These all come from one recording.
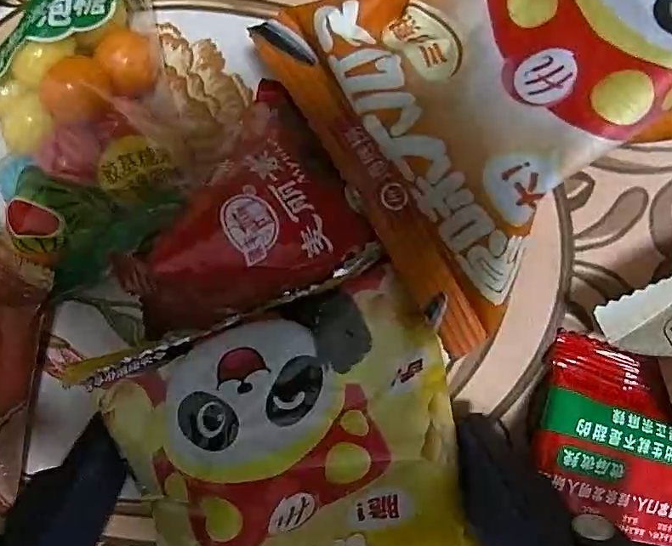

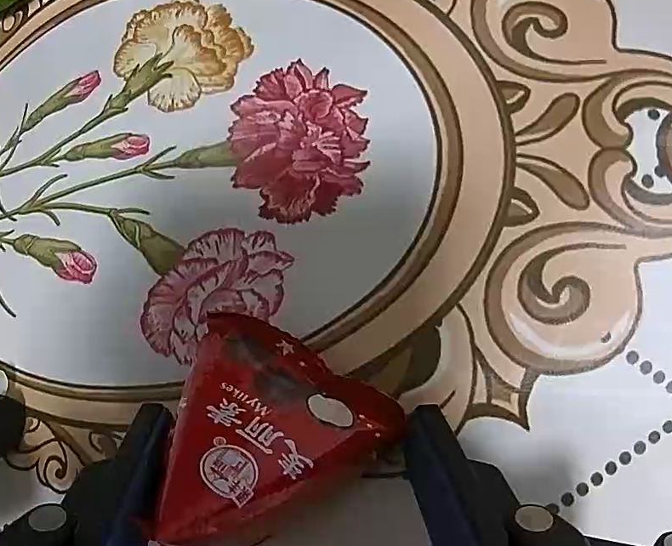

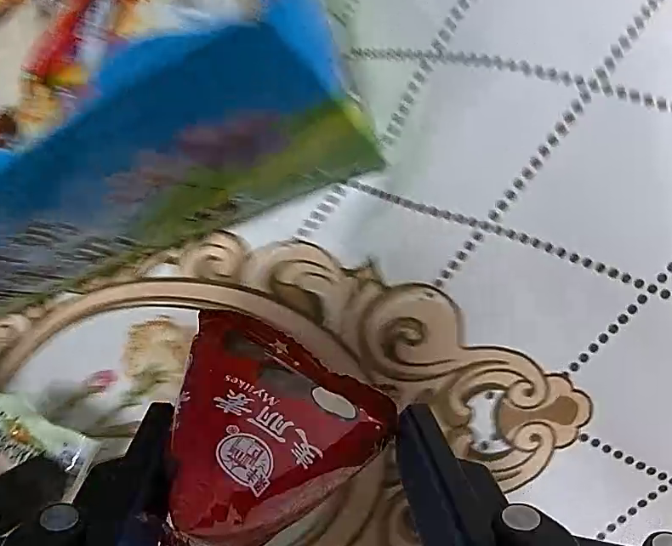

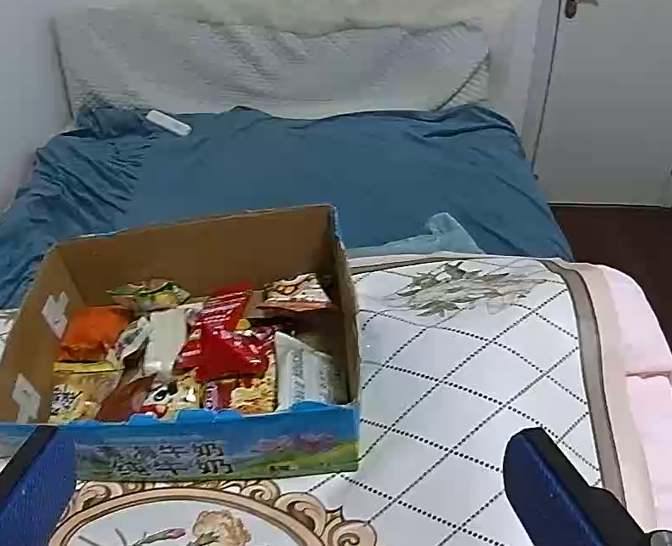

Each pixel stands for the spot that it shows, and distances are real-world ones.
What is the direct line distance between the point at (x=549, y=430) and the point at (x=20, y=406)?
49.5cm

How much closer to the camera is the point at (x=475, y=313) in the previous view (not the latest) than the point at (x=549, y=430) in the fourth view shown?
23.2cm

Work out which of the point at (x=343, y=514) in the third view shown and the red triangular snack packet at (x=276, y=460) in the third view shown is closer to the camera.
the red triangular snack packet at (x=276, y=460) in the third view shown

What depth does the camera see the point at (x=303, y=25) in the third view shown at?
12.2cm

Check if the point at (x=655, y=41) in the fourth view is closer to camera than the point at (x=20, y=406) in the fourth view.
no

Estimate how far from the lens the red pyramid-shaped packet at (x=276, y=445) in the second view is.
10.2cm

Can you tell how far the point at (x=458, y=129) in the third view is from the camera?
18.7cm

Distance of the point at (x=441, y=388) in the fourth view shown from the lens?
45.7cm

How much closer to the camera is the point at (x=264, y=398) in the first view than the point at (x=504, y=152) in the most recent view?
136.4cm

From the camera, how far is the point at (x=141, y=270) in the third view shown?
25.1cm

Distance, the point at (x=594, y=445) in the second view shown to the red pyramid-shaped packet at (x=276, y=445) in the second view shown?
7.6cm

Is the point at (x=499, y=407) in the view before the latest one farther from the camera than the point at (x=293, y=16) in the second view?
yes

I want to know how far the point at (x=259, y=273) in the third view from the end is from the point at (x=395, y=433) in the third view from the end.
5.6cm

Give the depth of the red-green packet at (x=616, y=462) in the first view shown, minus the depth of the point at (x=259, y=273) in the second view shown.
-4.9cm

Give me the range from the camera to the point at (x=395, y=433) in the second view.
11.2cm

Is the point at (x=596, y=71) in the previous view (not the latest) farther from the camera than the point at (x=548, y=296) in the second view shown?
yes

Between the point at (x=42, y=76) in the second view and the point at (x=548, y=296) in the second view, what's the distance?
19.0cm

